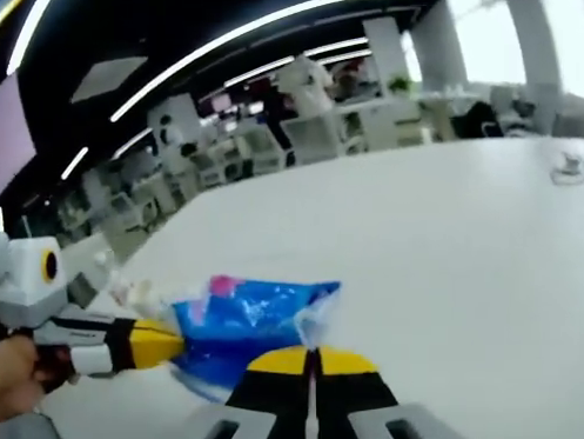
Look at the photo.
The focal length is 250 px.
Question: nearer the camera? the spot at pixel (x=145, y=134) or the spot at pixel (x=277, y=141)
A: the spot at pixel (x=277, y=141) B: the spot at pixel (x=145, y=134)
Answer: A: the spot at pixel (x=277, y=141)

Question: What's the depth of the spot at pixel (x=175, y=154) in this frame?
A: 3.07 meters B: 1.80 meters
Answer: A: 3.07 meters

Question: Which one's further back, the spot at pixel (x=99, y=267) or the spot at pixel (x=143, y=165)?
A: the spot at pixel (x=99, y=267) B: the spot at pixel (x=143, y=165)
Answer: B: the spot at pixel (x=143, y=165)

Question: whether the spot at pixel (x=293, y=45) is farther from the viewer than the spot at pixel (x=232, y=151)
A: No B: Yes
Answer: B: Yes

